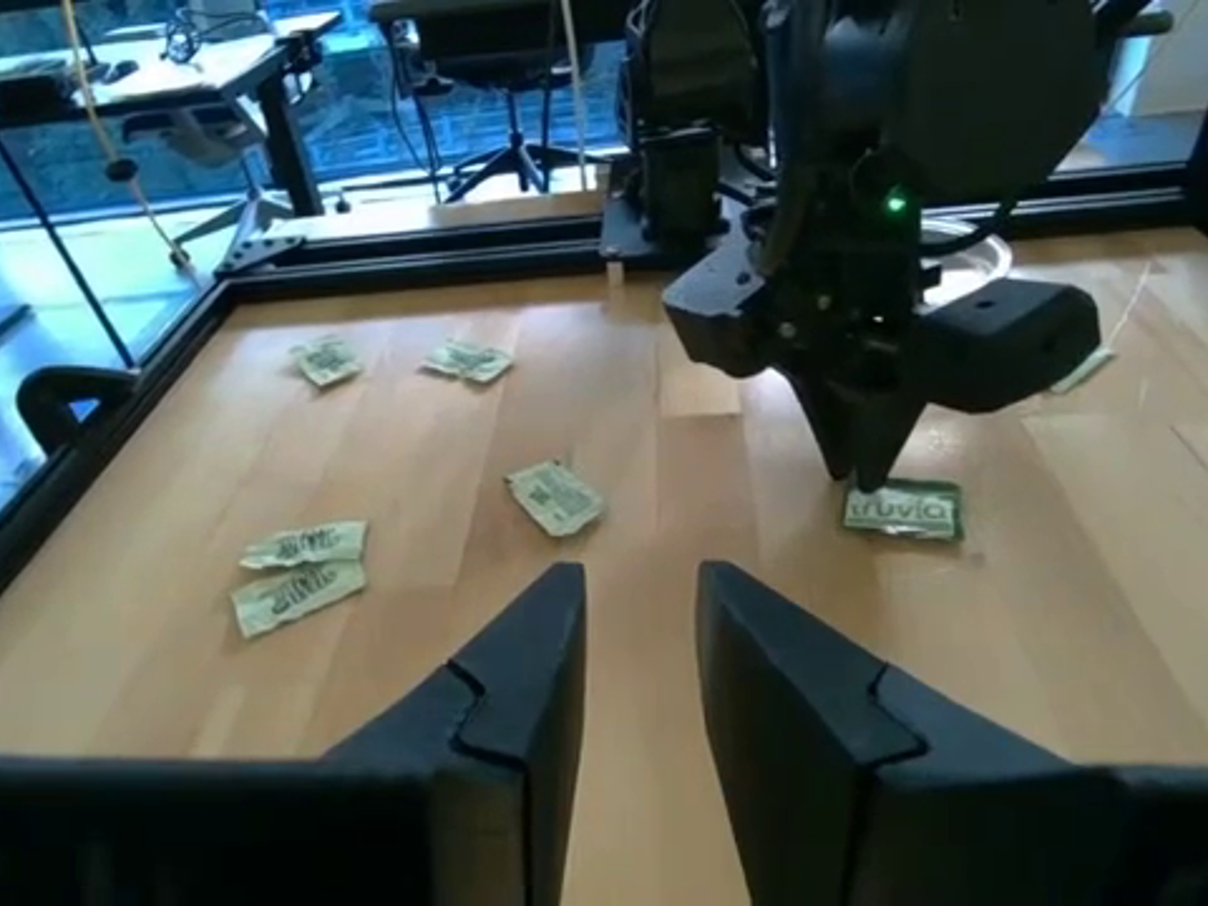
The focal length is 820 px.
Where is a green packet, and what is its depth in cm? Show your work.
Position in the image: (912, 507)
Opposite edges: (846, 505), (960, 512)
Apparent size = √((960 - 846)² + (512 - 505)²) = 114 px
Physical size ≈ 5.1 cm
Distance from the camera = focal length × physical size / apparent size = 820 × 5.1 / 114 = 36.7 cm
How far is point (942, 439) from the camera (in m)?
0.42
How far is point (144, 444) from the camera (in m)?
0.51
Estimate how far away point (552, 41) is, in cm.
87.9
